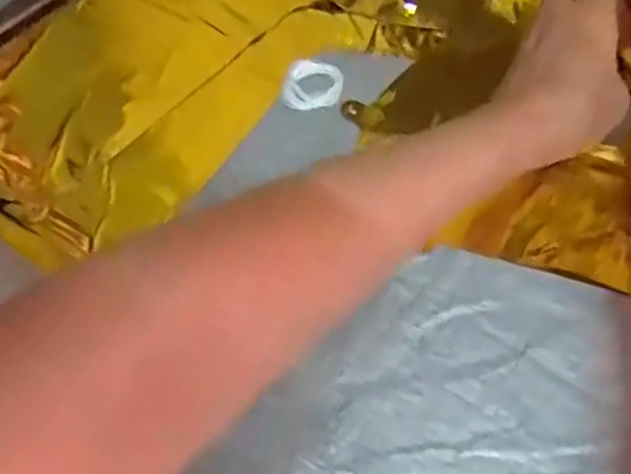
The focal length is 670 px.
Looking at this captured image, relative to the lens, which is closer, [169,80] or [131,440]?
[131,440]

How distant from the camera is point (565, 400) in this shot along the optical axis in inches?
13.40

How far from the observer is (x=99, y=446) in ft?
0.648

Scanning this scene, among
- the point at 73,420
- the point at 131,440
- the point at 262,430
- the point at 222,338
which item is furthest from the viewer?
the point at 262,430

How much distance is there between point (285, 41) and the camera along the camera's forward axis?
0.480m

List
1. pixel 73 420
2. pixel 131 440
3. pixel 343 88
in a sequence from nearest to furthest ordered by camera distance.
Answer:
pixel 73 420 → pixel 131 440 → pixel 343 88

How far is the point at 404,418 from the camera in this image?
13.17 inches

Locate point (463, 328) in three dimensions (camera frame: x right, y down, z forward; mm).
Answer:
(80, 49, 361)

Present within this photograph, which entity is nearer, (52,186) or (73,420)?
(73,420)

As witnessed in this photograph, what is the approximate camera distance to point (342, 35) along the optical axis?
1.571ft

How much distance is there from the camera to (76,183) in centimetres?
40.4

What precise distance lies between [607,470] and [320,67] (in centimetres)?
29.9

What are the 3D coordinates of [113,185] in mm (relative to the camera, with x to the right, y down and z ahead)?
(-123, -31, 406)

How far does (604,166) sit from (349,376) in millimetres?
219

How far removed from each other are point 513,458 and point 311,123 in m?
0.234

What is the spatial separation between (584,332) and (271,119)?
22.6 cm

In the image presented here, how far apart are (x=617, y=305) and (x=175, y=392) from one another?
0.836 ft

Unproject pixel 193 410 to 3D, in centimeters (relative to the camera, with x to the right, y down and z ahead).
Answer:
(-4.2, 6.0, 23.0)

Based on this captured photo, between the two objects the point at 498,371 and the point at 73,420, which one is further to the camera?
the point at 498,371

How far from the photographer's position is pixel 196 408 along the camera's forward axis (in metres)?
0.231

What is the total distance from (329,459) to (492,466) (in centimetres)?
7.9

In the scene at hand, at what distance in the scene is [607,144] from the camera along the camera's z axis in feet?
1.424

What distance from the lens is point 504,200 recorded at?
41.9 centimetres
